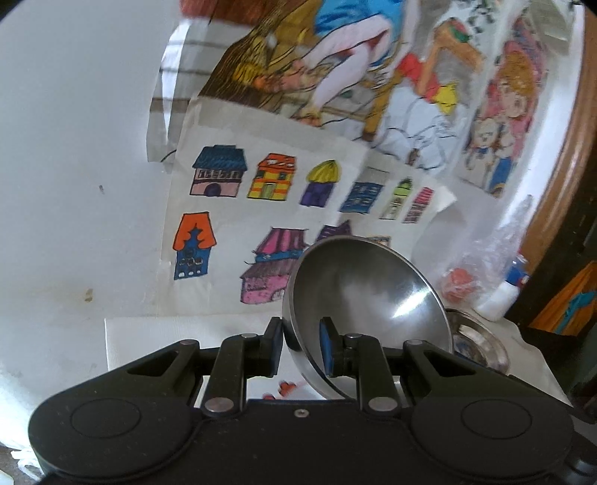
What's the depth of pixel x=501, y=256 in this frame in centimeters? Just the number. 43.6
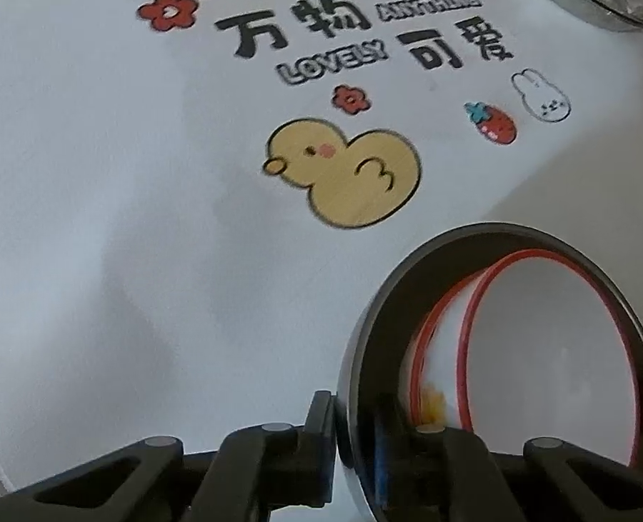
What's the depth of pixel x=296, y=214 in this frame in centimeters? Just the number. 22.1
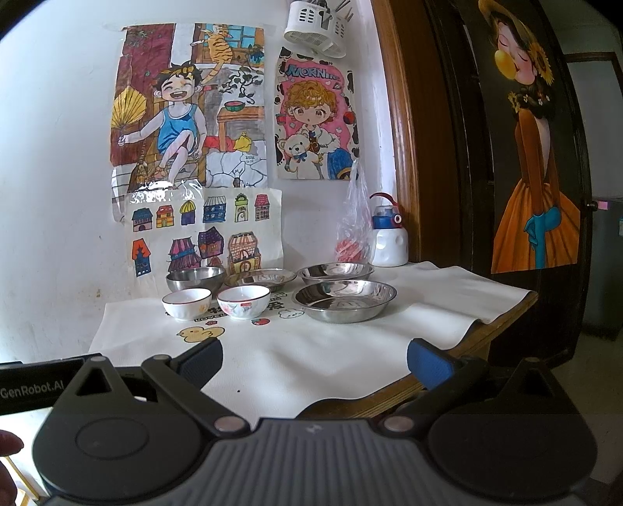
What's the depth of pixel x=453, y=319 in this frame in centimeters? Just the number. 35.9
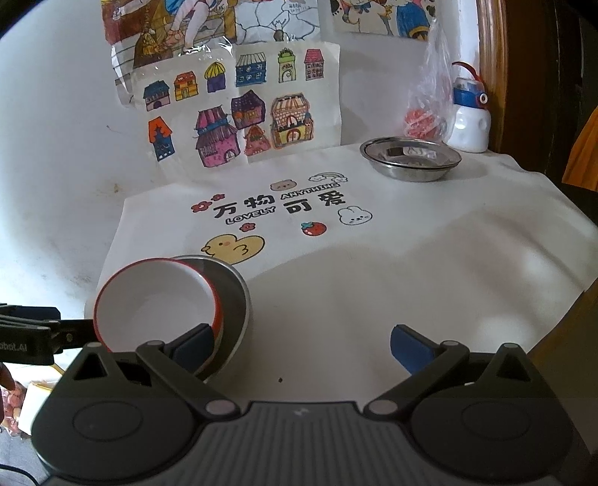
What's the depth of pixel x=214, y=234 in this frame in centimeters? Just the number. 32.9
